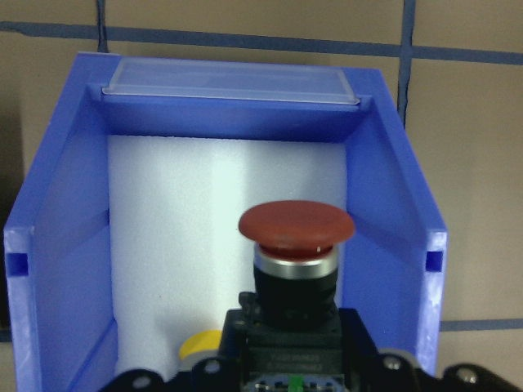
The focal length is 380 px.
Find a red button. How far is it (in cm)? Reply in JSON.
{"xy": [295, 229], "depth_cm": 13.4}
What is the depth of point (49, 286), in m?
0.180
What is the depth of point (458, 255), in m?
0.340
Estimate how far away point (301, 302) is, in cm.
13.5
